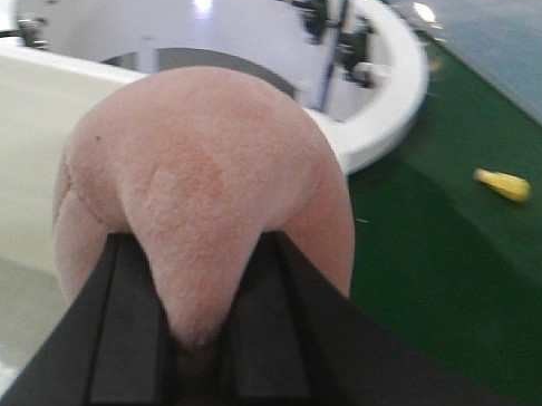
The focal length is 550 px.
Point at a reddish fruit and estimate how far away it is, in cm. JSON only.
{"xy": [206, 179], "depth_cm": 9.9}
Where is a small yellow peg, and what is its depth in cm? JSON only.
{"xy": [504, 186], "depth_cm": 58.1}
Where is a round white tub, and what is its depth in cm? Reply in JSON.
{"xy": [389, 100], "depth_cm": 64.6}
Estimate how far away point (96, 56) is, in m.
1.04
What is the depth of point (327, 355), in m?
0.07
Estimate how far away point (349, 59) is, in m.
0.84
